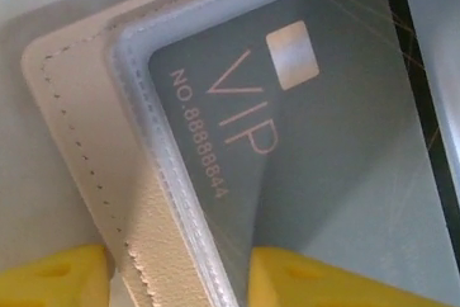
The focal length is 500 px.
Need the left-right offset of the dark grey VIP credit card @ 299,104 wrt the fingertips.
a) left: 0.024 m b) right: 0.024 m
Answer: b
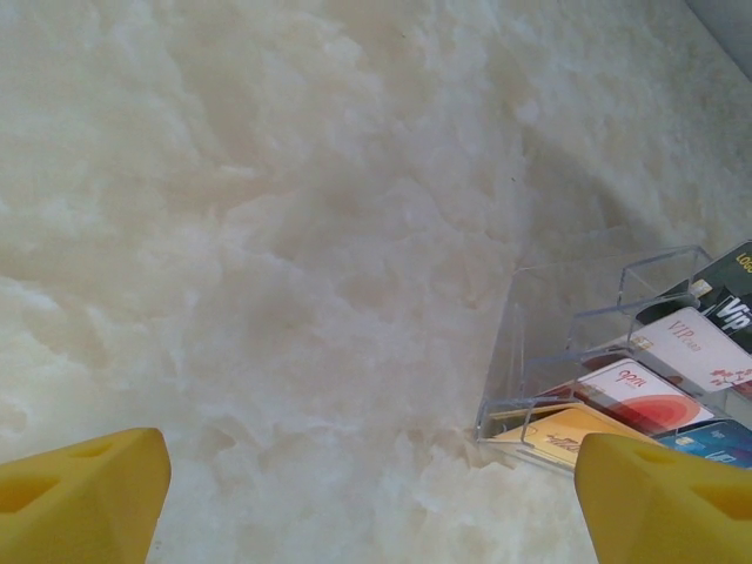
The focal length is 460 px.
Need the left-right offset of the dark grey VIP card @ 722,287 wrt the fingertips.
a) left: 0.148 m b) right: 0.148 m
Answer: b
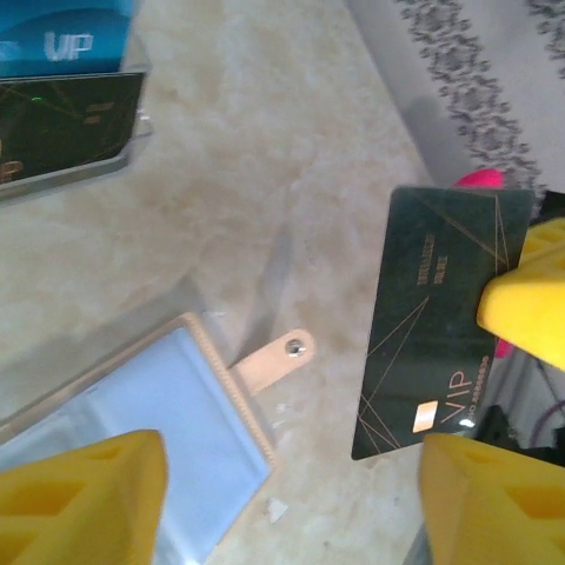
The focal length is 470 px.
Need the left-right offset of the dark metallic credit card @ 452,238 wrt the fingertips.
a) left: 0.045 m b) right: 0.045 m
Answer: b
